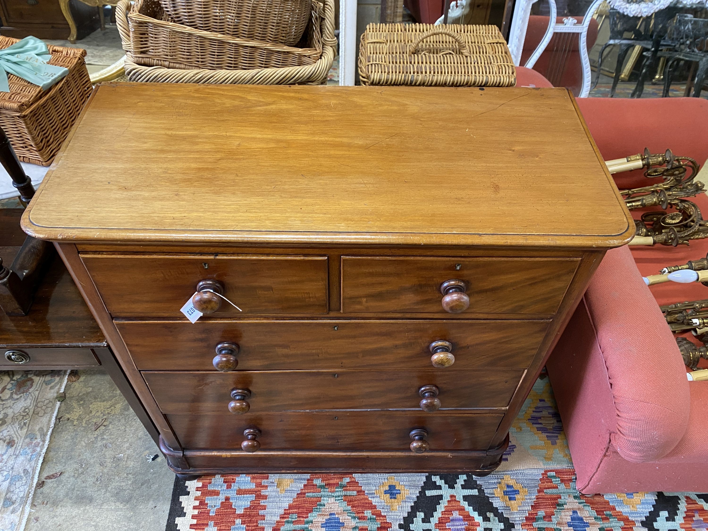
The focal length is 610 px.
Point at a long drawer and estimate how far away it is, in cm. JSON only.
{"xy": [331, 344], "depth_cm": 136.0}
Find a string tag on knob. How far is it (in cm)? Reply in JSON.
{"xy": [196, 312], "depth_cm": 123.7}
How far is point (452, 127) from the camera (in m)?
1.377
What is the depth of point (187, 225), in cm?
111.3
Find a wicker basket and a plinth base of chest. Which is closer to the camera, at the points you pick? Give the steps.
Wicker basket: pixel (435, 55), depth: about 157.8 cm
Plinth base of chest: pixel (330, 461), depth: about 178.4 cm
Comparison: 157.8 < 178.4
Closer to the camera: wicker basket
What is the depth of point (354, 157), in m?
1.286
